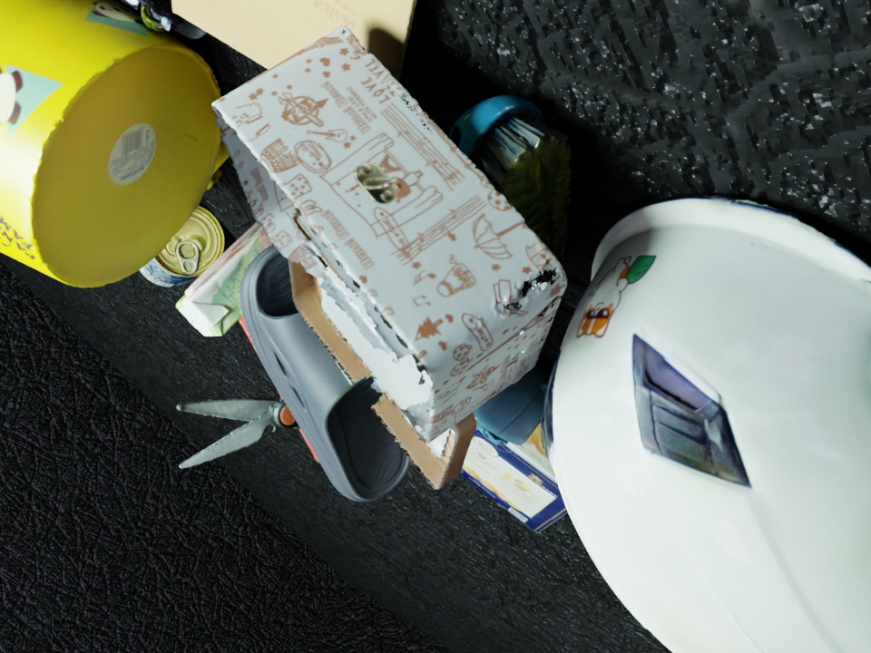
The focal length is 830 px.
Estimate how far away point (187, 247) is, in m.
0.846
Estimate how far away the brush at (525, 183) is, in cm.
44.5
